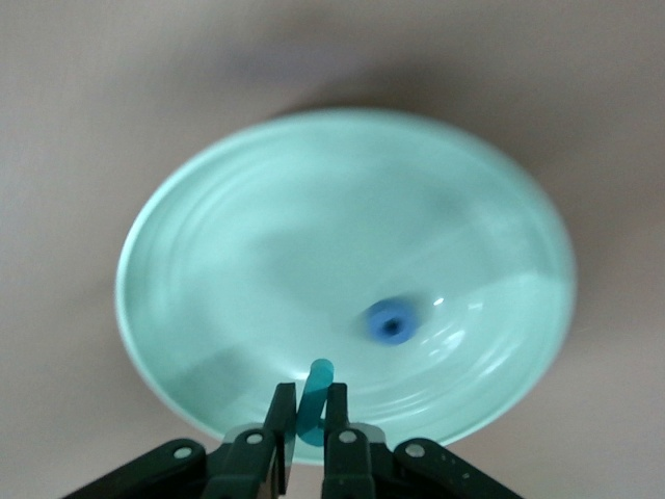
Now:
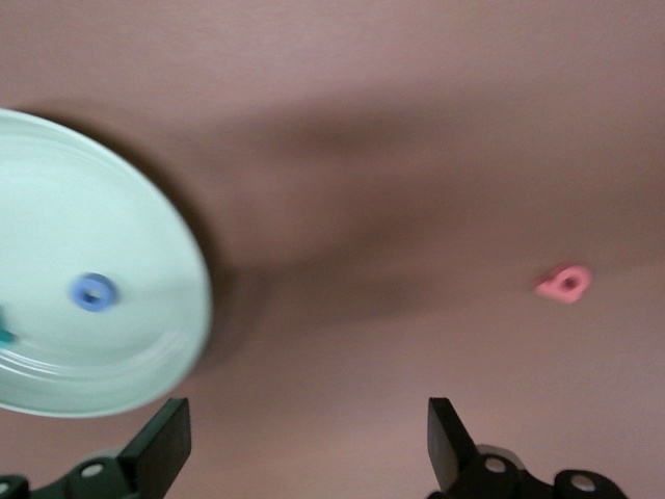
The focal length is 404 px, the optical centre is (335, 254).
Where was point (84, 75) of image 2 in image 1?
[364, 23]
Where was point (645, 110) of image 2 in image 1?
out of view
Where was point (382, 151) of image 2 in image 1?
out of view
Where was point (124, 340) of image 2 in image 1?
[431, 364]
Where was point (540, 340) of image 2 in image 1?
out of view
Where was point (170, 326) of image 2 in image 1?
[498, 337]
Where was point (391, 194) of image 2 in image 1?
out of view
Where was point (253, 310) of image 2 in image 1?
[591, 289]
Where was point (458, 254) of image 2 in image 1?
out of view
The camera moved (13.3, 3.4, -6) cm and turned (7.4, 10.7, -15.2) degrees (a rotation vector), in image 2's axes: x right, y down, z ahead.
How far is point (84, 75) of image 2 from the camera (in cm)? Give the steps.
In image 1: (364, 23)
Lens distortion: small
Corrected for the turn = (364, 23) rotated by (-7.4, -10.7, 15.2) degrees = (339, 94)
Disparity in x = 339 - 84 = 255 px
Pixels from centre = 339 - 335 = 4 px
Depth = (focal length × move right - pixels from centre × move ahead) / disparity = (404 × 13.3 - 4 × (-6)) / 255 = (5373.2 - (-24)) / 255 = 5397.2 / 255 = 21.2 cm
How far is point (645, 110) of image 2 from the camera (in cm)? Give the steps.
In image 1: out of view, so can't triangulate
Depth ≈ 23.1 cm
